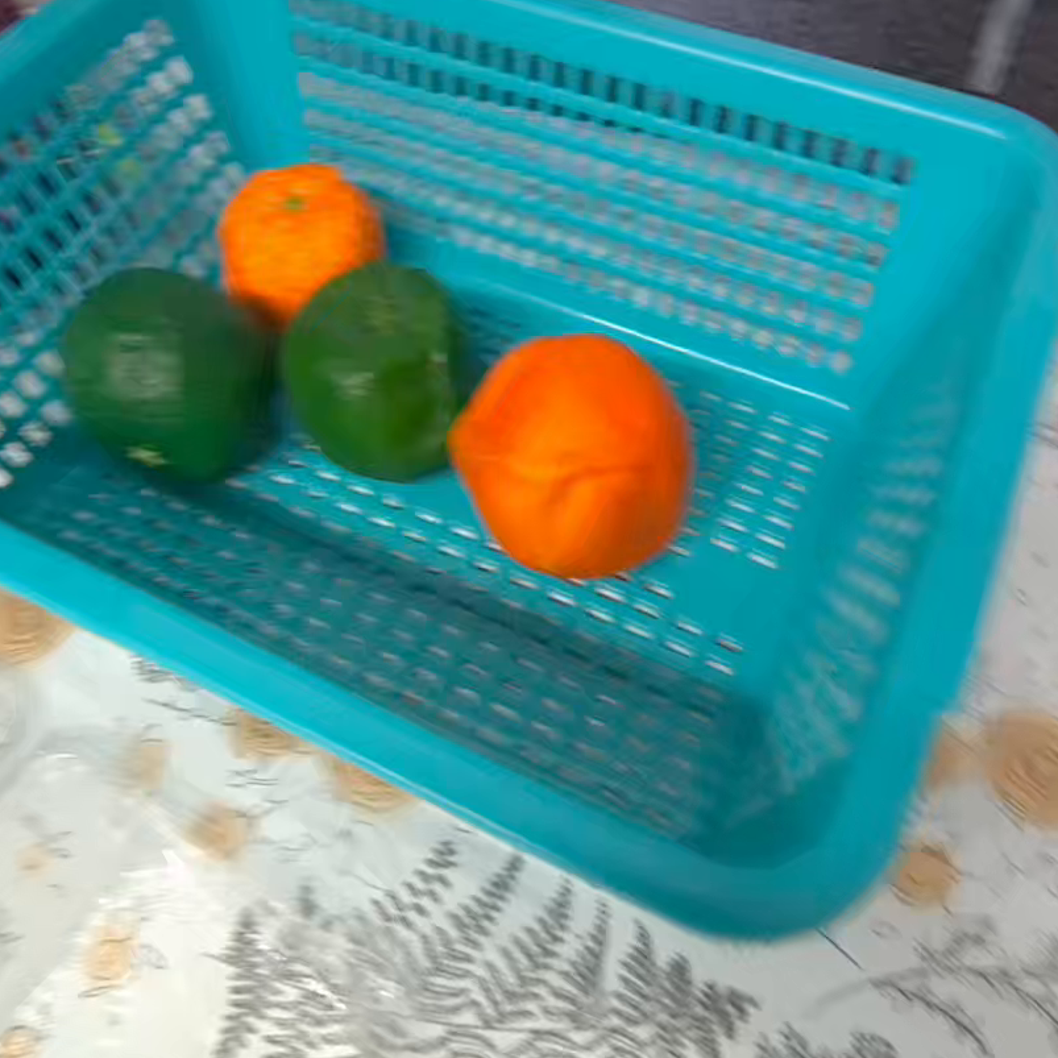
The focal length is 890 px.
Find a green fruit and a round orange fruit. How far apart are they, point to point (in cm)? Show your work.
Green fruit: at (162, 348), depth: about 29.0 cm
Round orange fruit: at (567, 442), depth: about 27.6 cm
Gap across the image: about 13.7 cm
Depth gap = 29.0 - 27.6 = 1.4 cm
Distance = sqrt(gap across the image^2 + depth gap^2) = sqrt(13.7^2 + 1.4^2) = 13.8 cm
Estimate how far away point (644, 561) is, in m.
0.32
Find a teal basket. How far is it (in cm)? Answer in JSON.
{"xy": [804, 222], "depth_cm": 32.2}
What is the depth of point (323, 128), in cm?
37.9
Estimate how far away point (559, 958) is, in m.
0.27
